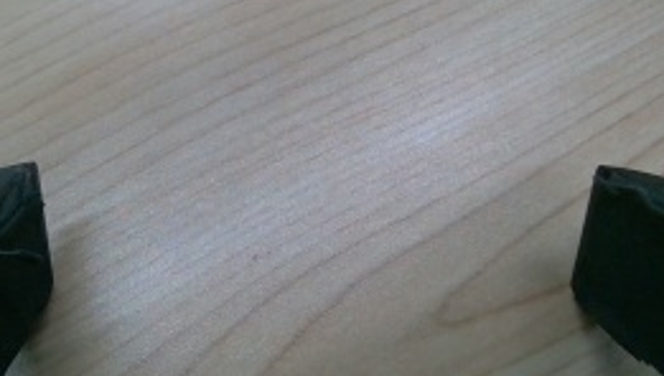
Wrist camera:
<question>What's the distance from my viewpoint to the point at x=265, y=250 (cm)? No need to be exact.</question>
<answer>10</answer>
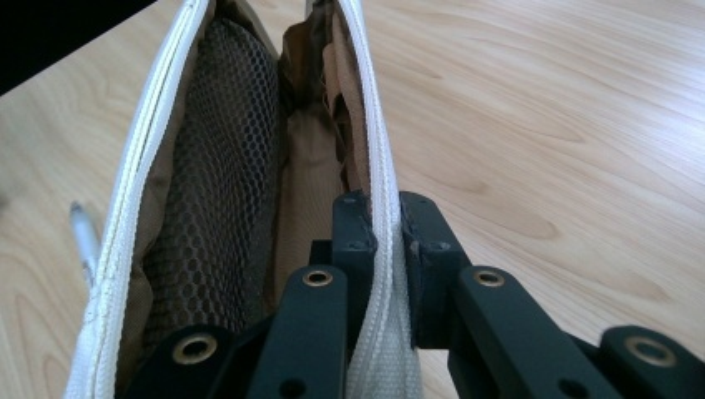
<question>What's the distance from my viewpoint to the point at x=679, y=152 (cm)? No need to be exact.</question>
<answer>20</answer>
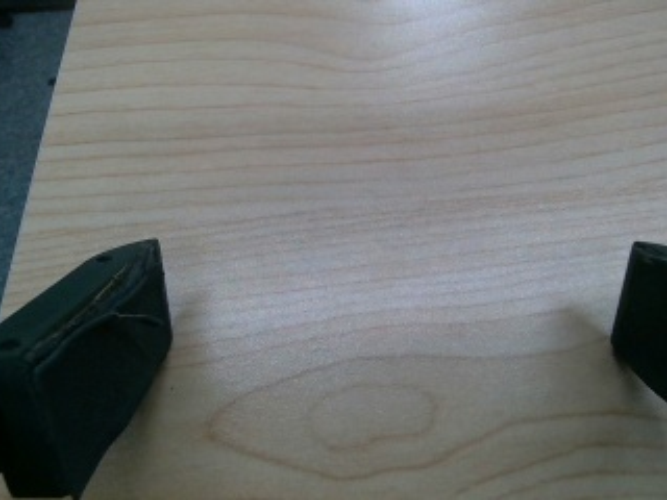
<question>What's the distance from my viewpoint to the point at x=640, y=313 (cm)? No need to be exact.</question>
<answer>7</answer>
